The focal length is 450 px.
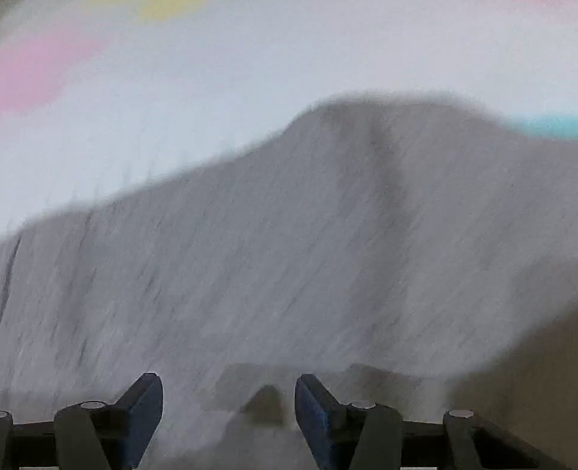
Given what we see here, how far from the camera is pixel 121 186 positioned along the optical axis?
0.30 meters

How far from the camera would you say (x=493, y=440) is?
86 mm

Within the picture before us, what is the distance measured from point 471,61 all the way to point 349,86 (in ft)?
0.39

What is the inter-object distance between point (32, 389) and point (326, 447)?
0.15m

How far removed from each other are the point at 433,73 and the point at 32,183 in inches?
13.15

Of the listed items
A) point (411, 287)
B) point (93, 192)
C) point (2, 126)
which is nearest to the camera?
point (411, 287)

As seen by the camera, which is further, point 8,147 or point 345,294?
point 8,147

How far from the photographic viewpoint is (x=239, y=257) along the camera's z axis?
206mm

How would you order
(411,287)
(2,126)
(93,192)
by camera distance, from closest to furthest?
(411,287)
(93,192)
(2,126)

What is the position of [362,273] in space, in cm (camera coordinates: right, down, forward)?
(3.2, 1.6, 19.2)

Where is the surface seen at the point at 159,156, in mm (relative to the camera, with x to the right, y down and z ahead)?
(-91, -58, 312)

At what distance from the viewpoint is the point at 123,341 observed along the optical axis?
19.0 centimetres

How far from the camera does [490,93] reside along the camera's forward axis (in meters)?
0.32

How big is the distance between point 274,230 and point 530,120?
0.23 meters

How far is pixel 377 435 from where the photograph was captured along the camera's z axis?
90mm

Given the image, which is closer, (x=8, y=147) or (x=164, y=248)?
(x=164, y=248)

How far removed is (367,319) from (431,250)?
43mm

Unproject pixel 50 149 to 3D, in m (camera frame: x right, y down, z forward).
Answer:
(-0.200, -0.079, 0.343)

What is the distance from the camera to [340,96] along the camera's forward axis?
328 millimetres

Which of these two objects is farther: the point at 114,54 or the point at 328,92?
the point at 114,54

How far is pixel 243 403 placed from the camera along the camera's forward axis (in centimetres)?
16.7

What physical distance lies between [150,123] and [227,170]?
13.7 centimetres

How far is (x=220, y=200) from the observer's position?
22.6 centimetres
